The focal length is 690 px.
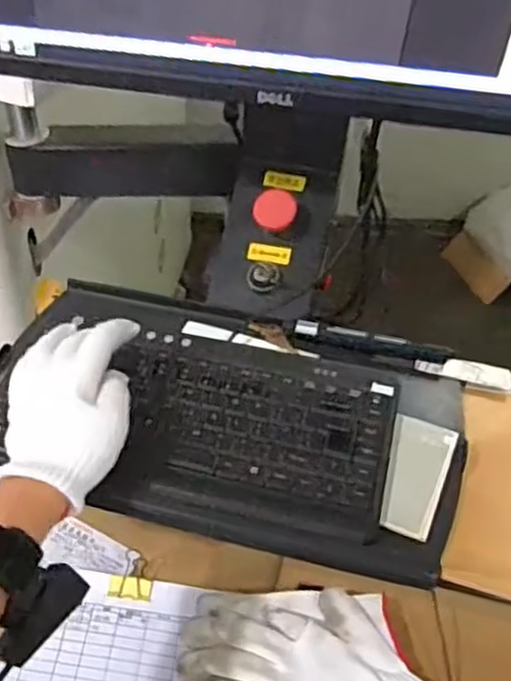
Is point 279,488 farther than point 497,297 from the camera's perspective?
No

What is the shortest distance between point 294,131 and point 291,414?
0.28 metres

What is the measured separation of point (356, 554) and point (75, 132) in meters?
0.54

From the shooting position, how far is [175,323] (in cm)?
63.2

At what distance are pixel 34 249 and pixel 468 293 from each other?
1.39 metres

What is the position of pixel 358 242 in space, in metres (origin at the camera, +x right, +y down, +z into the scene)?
(0.102, -0.095, 0.719)

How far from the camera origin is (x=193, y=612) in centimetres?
61.7

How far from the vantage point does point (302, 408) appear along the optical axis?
0.54 m

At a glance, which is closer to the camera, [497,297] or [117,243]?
[117,243]

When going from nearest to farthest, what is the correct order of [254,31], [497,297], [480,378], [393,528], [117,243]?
[393,528]
[254,31]
[480,378]
[117,243]
[497,297]

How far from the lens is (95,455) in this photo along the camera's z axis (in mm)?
451

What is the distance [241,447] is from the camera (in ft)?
1.68

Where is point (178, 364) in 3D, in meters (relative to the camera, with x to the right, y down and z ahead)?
(-0.064, 0.021, 0.568)

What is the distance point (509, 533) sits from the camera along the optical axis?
49.6cm

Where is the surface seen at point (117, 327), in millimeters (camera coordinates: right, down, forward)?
(-104, -9, 514)

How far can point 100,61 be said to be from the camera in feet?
1.88

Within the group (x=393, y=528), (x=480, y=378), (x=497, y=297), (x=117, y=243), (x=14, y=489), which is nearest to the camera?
(x=14, y=489)

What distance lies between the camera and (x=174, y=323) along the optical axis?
63.3 cm

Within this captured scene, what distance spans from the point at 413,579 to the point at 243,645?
192 mm

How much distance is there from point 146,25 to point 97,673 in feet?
1.75

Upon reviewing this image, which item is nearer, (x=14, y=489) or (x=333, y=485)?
(x=14, y=489)

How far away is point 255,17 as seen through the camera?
0.53 metres

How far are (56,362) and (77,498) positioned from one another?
105mm
